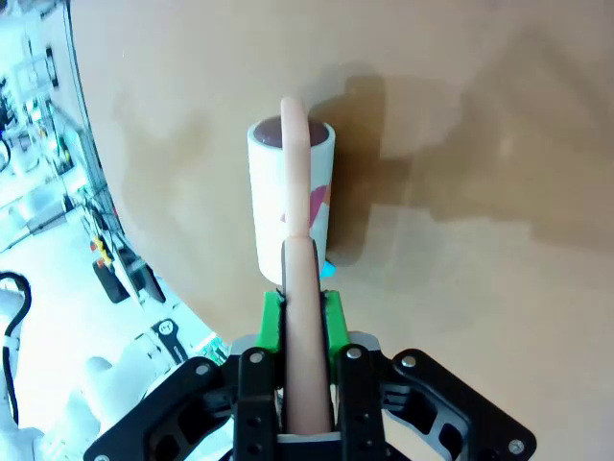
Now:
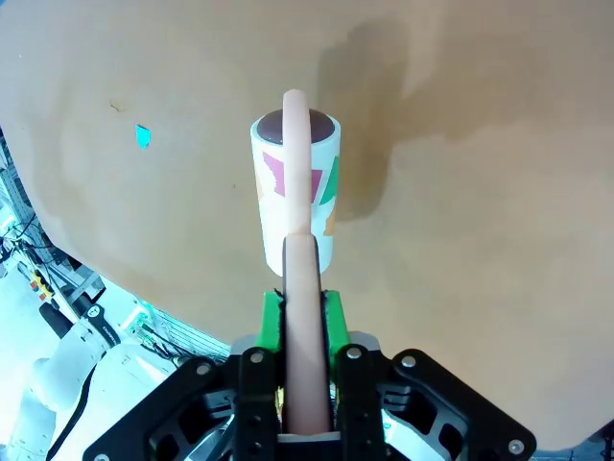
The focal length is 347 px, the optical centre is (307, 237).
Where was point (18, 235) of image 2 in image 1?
[87, 198]
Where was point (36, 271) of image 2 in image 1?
[100, 235]
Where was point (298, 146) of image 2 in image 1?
moved
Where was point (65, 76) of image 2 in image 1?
[198, 116]
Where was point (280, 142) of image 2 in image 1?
moved
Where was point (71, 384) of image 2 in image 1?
[127, 398]
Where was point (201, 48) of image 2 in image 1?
[485, 237]
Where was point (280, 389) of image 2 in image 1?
moved
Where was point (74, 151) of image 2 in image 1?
[192, 202]
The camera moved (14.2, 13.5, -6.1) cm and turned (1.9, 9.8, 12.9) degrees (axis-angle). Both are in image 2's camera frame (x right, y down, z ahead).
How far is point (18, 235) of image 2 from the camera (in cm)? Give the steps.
Same point in image 1: (87, 198)
Lens distortion: too large to triangulate
Depth ≈ 130.8 cm
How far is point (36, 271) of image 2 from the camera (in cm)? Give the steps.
Same point in image 1: (100, 235)
Lens distortion: too large to triangulate
Depth ≈ 149.9 cm
